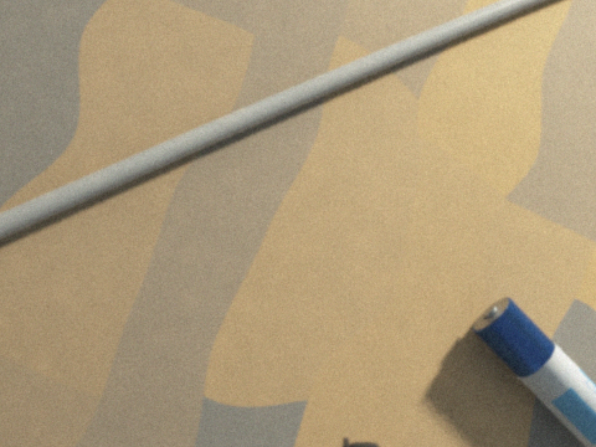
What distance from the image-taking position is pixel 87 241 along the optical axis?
0.666ft

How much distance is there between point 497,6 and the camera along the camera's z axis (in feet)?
0.85

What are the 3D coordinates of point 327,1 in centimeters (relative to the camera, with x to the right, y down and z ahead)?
(0.9, -7.0, 24.5)

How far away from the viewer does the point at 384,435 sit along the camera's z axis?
0.710 ft

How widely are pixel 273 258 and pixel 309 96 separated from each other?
5.0 centimetres

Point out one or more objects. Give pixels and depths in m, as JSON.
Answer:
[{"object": "battery", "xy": [553, 376], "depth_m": 0.222}]

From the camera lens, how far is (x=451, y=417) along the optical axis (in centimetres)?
22.4

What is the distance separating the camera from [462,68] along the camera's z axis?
0.837 ft

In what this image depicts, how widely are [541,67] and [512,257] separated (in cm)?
6.9

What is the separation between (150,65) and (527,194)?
0.407ft

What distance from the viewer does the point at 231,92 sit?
0.23 meters

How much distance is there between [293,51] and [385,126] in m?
0.04

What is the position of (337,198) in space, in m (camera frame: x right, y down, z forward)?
(0.011, -0.007, 0.229)

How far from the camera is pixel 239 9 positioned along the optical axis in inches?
9.22

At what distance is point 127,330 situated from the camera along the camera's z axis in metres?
0.20

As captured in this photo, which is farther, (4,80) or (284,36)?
(284,36)
